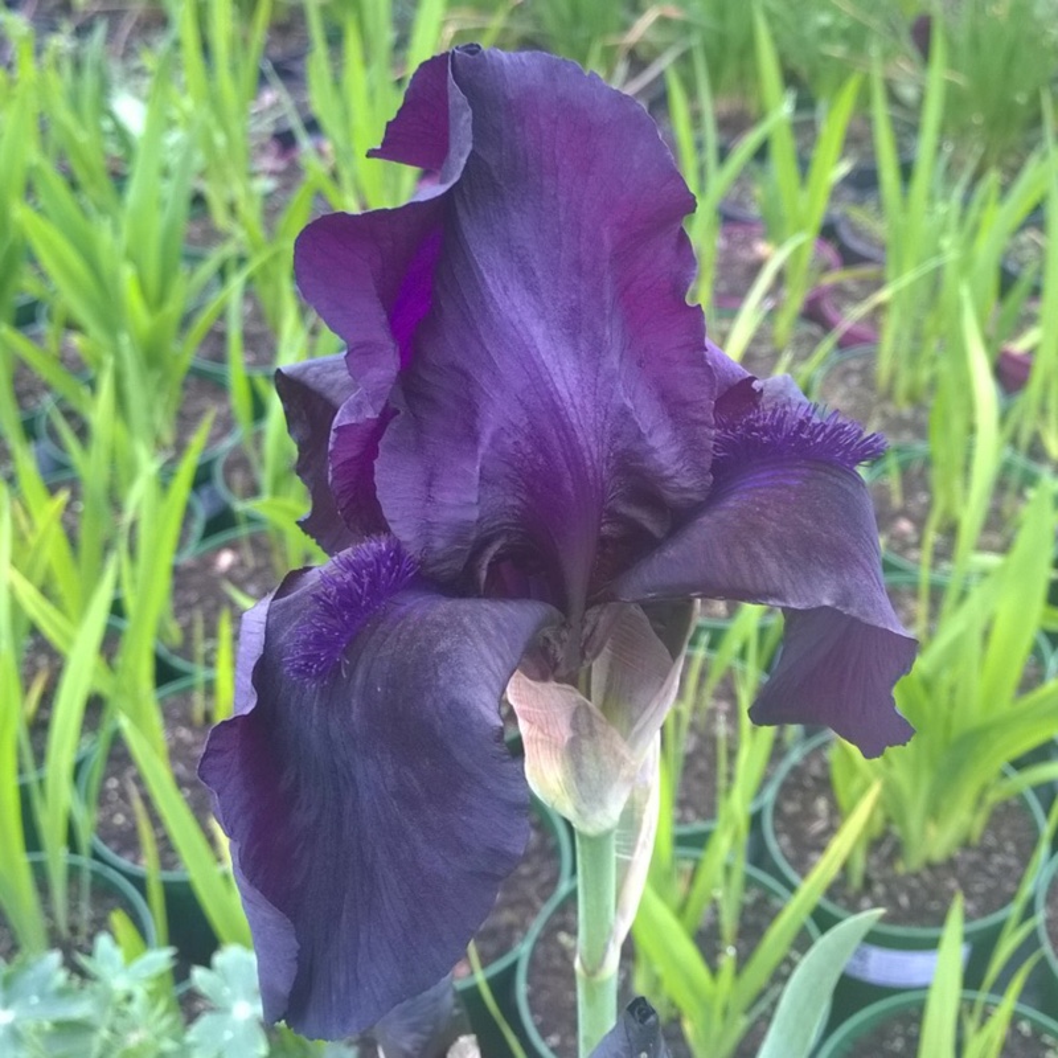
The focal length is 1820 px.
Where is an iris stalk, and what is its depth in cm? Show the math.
Location: (595, 939)
Endpoints: (590, 1053), (595, 836)
Size in the image = √((595 - 590)² + (1053 - 836)²) = 217 px
Real size ≈ 4.0 cm
Distance = focal length · real size / size in the image = 1820 · 4.0 / 217 = 33.5 cm
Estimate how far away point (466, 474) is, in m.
0.289
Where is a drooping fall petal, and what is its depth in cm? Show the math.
Location: (368, 786)
Endpoints: (340, 1036), (396, 548)
Size in the image = √((396 - 340)² + (1036 - 548)²) = 491 px
Real size ≈ 7.4 cm
Distance = focal length · real size / size in the image = 1820 · 7.4 / 491 = 27.4 cm
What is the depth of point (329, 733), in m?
0.277
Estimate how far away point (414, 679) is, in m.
0.274
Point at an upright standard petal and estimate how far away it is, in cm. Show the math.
Location: (524, 327)
Endpoints: (496, 53), (556, 601)
Size in the image = √((556 - 496)² + (601 - 53)²) = 551 px
Real size ≈ 8.7 cm
Distance = focal length · real size / size in the image = 1820 · 8.7 / 551 = 28.7 cm
